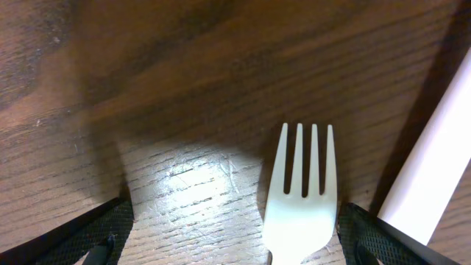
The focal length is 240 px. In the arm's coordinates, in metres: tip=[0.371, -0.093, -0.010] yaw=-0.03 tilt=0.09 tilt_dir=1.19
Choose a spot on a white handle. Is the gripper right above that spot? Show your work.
White handle: at (434, 162)
Going straight down, the gripper lands at: (232, 214)
Error right in the picture ≈ 0.068 m
Error up in the picture ≈ 0.027 m
Picture right, in the arm's axes = (cos(yaw), sin(yaw)) = (cos(-0.03), sin(-0.03)) = (1.000, -0.030)
Picture up, in the arm's axes = (-sin(yaw), cos(yaw)) = (0.030, 1.000)
Move = error right × picture right + error up × picture up = 0.068 × (1.000, -0.030) + 0.027 × (0.030, 1.000) = (0.069, 0.025) m
New position = tip + move = (0.371, -0.093) + (0.069, 0.025) = (0.440, -0.068) m
Distance to move = √(0.069² + 0.025²) = 0.073 m
Lined up (within 0.02 m)? 0.073 ≥ 0.02, so no
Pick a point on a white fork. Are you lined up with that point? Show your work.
White fork: at (300, 219)
Going straight down, the gripper lands at: (232, 214)
Error right in the picture ≈ 0.025 m
Error up in the picture ≈ 0.003 m
Picture right, in the arm's axes = (cos(yaw), sin(yaw)) = (cos(-0.03), sin(-0.03)) = (1.000, -0.030)
Picture up, in the arm's axes = (-sin(yaw), cos(yaw)) = (0.030, 1.000)
Move = error right × picture right + error up × picture up = 0.025 × (1.000, -0.030) + 0.003 × (0.030, 1.000) = (0.025, 0.002) m
New position = tip + move = (0.371, -0.093) + (0.025, 0.002) = (0.396, -0.091) m
Distance to move = √(0.025² + 0.002²) = 0.025 m
Lined up (within 0.02 m)? 0.025 ≥ 0.02, so no
